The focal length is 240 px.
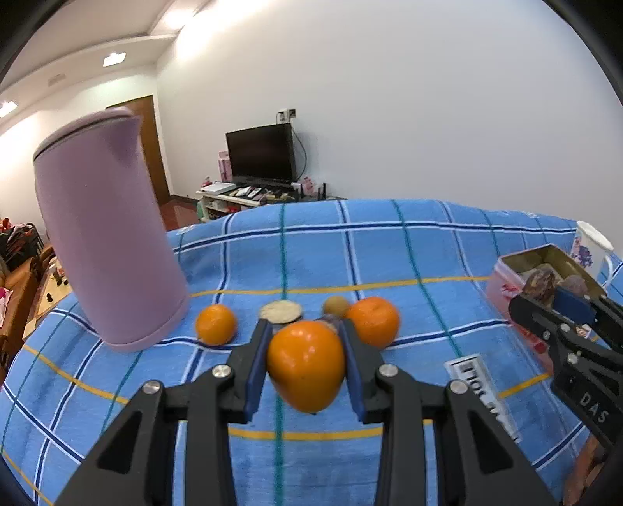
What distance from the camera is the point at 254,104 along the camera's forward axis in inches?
66.26

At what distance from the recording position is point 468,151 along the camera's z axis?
91.8cm

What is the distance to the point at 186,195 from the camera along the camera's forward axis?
11.094 ft

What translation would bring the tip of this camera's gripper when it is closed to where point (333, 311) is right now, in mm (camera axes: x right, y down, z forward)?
(26, 7, 85)

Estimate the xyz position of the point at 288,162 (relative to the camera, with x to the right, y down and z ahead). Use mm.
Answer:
(-119, -745, 1593)

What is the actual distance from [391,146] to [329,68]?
68.1 centimetres

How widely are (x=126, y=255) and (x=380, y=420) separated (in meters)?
0.222

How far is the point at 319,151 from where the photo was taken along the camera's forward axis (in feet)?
5.063

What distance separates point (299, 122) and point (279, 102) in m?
0.269

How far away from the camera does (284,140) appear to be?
59.52 inches

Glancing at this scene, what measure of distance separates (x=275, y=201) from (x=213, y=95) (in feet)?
5.416

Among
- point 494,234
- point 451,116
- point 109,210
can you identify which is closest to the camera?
point 109,210

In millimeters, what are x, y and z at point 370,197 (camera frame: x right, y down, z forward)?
(425, -447, 1462)

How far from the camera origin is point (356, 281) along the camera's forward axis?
0.266m

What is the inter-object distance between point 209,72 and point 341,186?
2.034 metres

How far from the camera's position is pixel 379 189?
139.6 centimetres

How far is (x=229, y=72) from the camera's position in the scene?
1.648m

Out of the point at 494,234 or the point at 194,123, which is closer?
the point at 494,234

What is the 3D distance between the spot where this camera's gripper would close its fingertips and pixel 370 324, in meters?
0.073

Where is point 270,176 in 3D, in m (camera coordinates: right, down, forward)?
(-0.273, -0.706, 1.776)

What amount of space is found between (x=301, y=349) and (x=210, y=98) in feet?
9.427

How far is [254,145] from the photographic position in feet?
5.612

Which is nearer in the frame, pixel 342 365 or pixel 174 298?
pixel 342 365

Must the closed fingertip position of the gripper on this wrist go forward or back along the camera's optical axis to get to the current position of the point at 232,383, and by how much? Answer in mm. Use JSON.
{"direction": "back", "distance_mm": 56}

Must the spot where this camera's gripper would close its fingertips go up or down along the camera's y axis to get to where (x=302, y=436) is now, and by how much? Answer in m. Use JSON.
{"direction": "down", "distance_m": 0.080}

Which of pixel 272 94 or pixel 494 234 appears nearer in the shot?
pixel 494 234

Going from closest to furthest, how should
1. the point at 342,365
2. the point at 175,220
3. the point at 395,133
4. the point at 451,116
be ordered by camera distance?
the point at 342,365 < the point at 451,116 < the point at 395,133 < the point at 175,220
